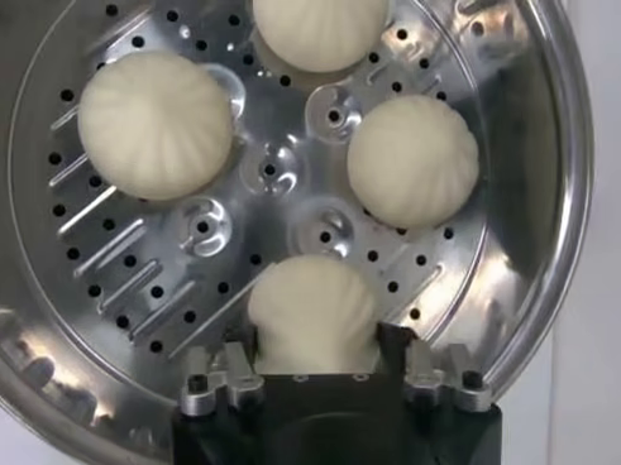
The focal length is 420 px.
Prompt: Looking at this photo, what's the depth of the point at (453, 240) (millimeters)?
Response: 252

Prompt: From this vantage point, how far off is the point at (210, 195) (millimeters)?
Response: 237

Prompt: What's the spatial distance between the point at (100, 334) and the point at (515, 68) (millimeters)?
Response: 263

